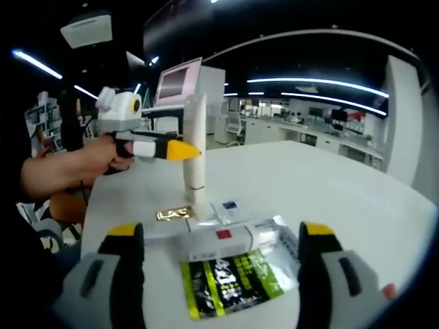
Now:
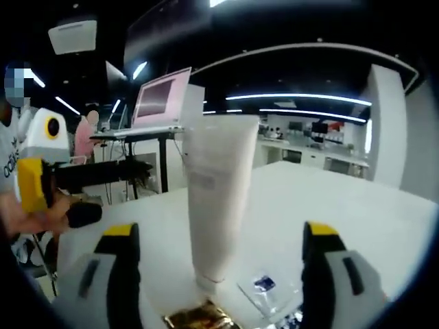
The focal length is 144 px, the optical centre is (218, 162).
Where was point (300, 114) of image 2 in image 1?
[322, 101]
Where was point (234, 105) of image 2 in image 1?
[255, 87]
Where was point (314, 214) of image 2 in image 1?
[295, 176]
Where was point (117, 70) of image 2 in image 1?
[138, 59]
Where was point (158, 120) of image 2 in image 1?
[176, 101]
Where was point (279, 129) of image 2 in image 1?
[300, 114]
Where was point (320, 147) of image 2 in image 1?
[339, 134]
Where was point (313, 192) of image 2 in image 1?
[304, 163]
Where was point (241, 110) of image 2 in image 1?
[263, 93]
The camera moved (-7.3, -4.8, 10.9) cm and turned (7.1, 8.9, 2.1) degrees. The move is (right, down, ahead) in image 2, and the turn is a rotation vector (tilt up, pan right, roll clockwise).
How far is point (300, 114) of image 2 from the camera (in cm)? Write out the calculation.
Match in image 1: (322, 101)
Lens distortion: too large to triangulate
Depth ≈ 398.9 cm
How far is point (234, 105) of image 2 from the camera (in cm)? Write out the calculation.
Match in image 1: (255, 87)
Lens distortion: too large to triangulate
Depth ≈ 496.1 cm
